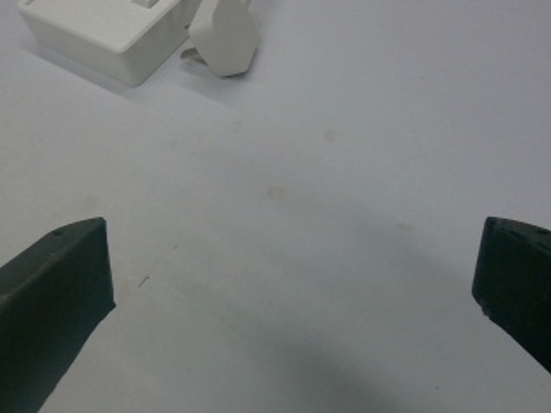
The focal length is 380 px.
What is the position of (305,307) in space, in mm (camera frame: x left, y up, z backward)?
(-12, -40, -148)

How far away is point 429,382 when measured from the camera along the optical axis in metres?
0.135

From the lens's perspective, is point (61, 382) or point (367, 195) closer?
point (61, 382)

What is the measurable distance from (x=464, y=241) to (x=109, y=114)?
0.609ft

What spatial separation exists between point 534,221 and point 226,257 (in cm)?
13.2

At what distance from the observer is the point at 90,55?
204 millimetres

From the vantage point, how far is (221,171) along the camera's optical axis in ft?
0.589

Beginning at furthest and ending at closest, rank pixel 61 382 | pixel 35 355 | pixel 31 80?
1. pixel 31 80
2. pixel 61 382
3. pixel 35 355

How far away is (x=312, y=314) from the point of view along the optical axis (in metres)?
0.147

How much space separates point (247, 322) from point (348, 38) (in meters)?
0.173

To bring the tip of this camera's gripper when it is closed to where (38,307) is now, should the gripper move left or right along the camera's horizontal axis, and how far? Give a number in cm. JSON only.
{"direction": "left", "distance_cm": 4.4}

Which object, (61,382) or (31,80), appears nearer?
(61,382)

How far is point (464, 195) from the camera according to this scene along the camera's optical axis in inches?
6.75

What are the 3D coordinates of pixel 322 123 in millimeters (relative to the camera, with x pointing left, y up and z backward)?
(-24, 43, -193)

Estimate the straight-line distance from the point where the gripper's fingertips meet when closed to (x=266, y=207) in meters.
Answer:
0.058

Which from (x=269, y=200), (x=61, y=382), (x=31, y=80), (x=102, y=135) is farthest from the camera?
(x=31, y=80)

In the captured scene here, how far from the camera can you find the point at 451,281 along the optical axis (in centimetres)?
15.3

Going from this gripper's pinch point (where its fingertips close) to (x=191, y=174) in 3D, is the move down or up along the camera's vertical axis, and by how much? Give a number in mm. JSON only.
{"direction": "up", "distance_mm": 22}

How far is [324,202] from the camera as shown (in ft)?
0.560

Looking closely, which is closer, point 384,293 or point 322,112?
point 384,293

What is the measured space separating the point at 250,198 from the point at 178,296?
0.054 metres

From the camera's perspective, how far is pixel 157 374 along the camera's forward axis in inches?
5.39

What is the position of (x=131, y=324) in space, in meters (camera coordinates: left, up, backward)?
(0.057, -0.047, -0.146)

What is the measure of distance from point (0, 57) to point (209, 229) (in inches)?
7.32

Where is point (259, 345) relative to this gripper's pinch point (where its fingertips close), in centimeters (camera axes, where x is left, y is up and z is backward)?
(0.9, -4.6, -2.9)

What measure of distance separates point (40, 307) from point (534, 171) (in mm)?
199

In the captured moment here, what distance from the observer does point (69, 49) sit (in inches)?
8.30
